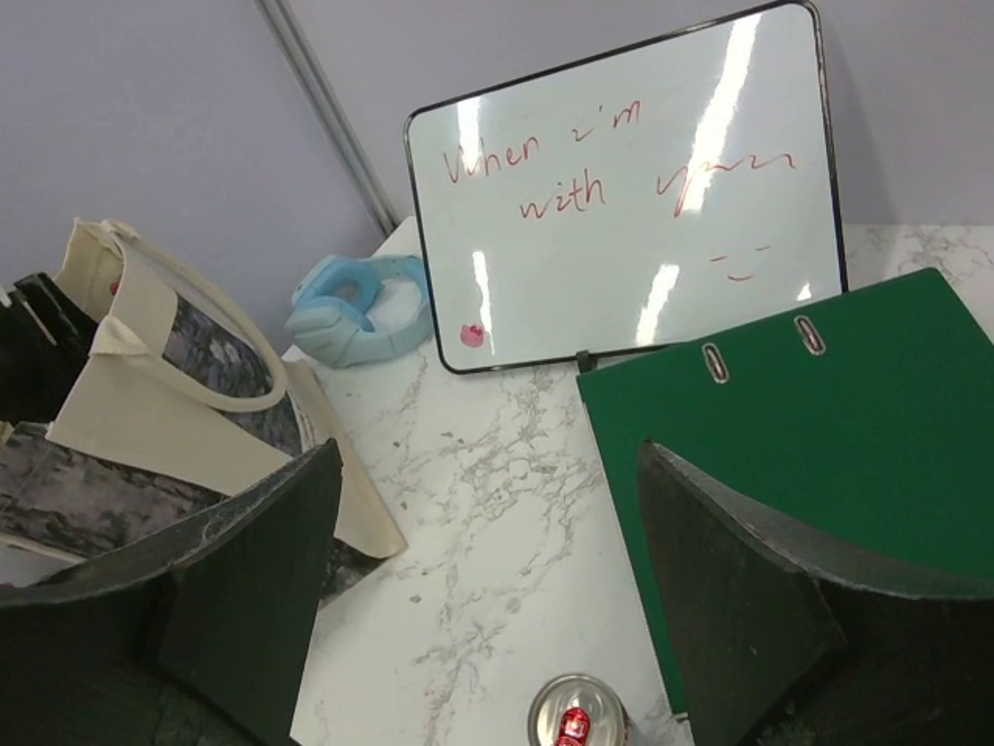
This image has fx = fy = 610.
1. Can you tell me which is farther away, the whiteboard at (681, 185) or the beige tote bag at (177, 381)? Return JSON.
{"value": "whiteboard"}
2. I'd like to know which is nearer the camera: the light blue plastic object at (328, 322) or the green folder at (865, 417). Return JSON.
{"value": "green folder"}
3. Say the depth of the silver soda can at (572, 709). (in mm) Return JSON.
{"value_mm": 313}
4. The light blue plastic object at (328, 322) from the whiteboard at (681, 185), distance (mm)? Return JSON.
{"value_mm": 433}
